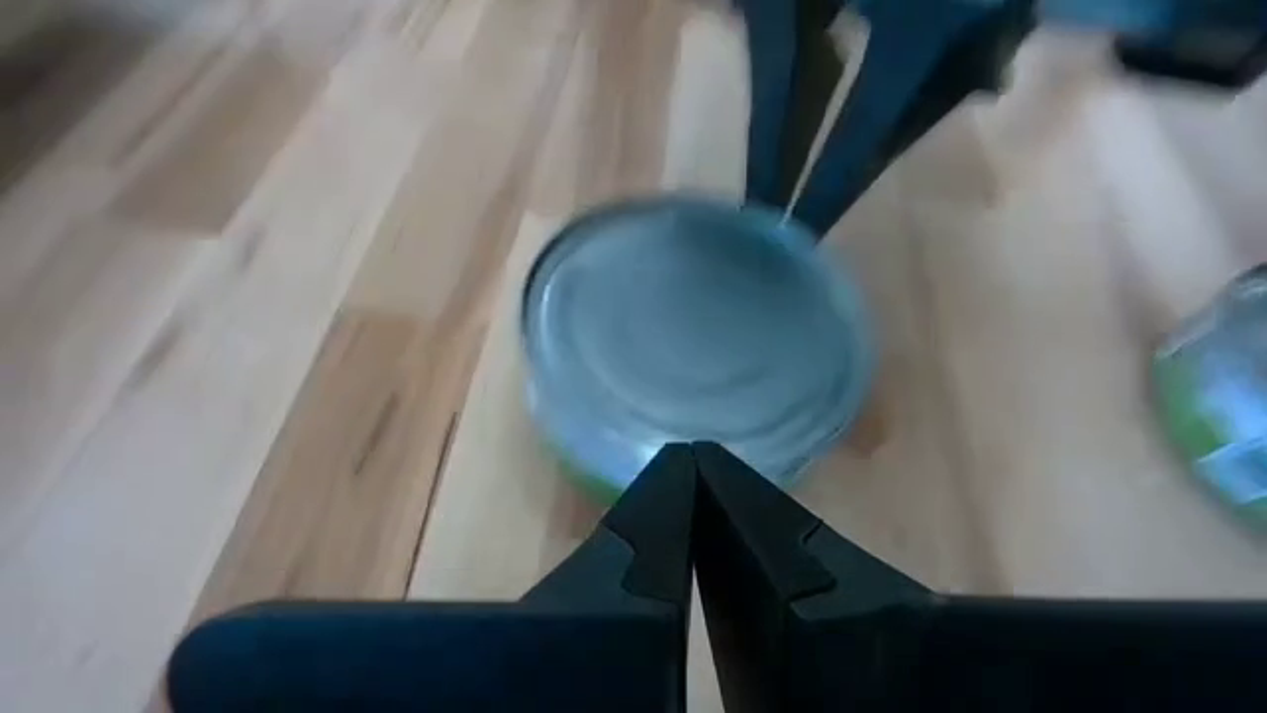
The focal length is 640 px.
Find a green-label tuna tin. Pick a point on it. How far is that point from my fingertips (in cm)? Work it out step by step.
Where the fingertips would meet: pixel (697, 474), depth ~ 11.0 cm
Green-label tuna tin: pixel (697, 337), depth ~ 14.2 cm
Forward = object depth - fingertip depth = 14.2 - 11.0 = 3.2 cm
Right of the fingertips ~ 0.3 cm
Down from the fingertips ~ -2.4 cm
Straight-line distance = sqrt(forward**2 + right**2 + down**2) = sqrt(3.2**2 + 0.3**2 + (-2.4)**2) = 4.0 cm
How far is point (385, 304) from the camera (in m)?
0.19
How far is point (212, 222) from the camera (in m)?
0.20
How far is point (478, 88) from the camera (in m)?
0.25
